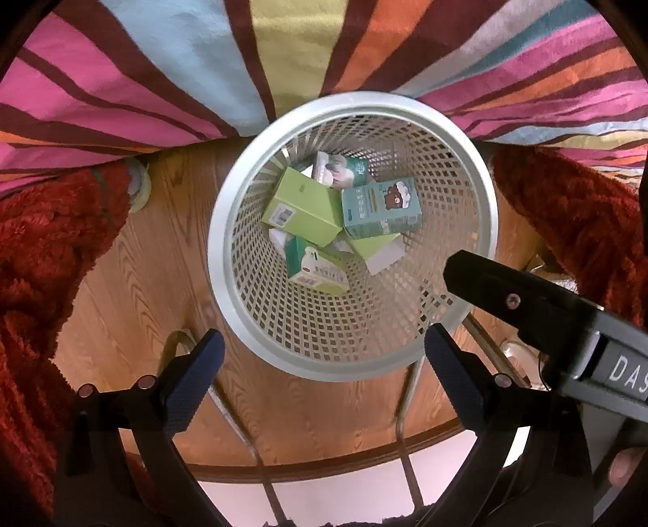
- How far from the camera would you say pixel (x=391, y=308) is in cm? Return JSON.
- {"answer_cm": 28.9}
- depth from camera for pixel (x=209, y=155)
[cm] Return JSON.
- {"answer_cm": 32.3}
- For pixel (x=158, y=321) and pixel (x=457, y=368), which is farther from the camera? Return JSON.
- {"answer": "pixel (x=158, y=321)"}
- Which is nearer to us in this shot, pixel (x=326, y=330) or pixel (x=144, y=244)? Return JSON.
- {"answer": "pixel (x=326, y=330)"}
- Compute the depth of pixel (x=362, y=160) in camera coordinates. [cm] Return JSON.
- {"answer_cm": 30.4}
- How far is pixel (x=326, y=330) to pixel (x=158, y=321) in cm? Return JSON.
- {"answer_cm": 34.3}
